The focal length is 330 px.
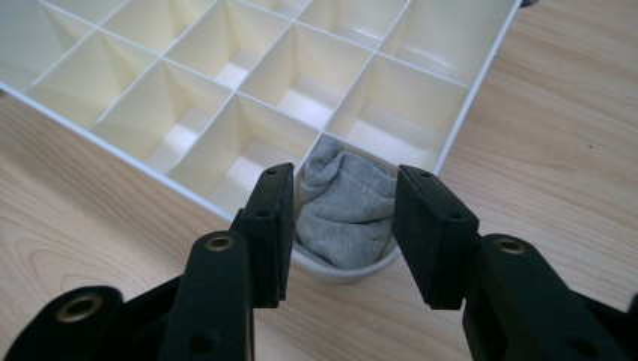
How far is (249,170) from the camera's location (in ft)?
0.720

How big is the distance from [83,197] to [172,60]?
0.111 meters

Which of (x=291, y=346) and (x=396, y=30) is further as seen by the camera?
(x=396, y=30)

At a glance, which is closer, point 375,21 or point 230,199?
point 230,199

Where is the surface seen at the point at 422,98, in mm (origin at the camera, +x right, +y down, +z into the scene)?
(65, -52, 206)

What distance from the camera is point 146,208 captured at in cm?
21.4

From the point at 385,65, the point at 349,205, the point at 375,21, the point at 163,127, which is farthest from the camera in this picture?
the point at 375,21

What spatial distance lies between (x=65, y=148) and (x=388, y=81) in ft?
0.767

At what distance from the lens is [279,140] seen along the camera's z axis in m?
0.215

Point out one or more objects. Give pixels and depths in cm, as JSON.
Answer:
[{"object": "sock", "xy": [346, 205], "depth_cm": 16.5}]

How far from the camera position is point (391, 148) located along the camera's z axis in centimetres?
22.2

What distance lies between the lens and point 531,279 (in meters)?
0.059

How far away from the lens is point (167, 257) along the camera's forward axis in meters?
0.200

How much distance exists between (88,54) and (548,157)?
0.316 m

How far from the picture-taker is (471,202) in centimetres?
20.5

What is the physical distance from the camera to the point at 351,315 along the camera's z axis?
18.2cm

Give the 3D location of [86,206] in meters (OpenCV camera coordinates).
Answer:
(-0.155, 0.018, 0.216)
